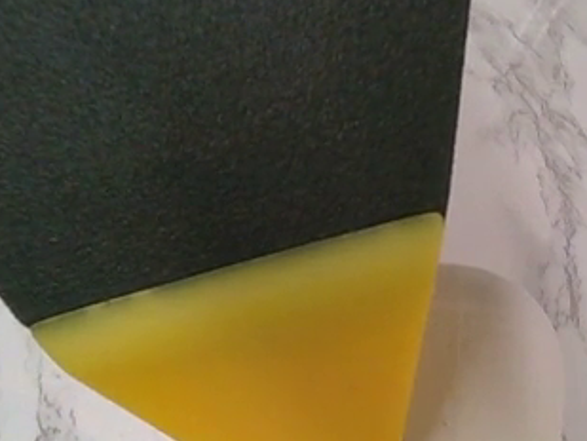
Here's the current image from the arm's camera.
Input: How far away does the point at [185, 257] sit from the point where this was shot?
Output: 2.6 in.
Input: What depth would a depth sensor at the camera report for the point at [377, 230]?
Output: 2.5 in.
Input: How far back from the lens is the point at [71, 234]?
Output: 2.6 in.
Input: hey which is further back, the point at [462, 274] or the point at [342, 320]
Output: The point at [462, 274].
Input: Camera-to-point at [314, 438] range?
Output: 2.9 in.
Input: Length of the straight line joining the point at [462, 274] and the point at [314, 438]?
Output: 1.2 in.
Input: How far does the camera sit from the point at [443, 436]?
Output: 3.4 in.
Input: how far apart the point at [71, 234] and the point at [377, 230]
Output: 1.0 in.
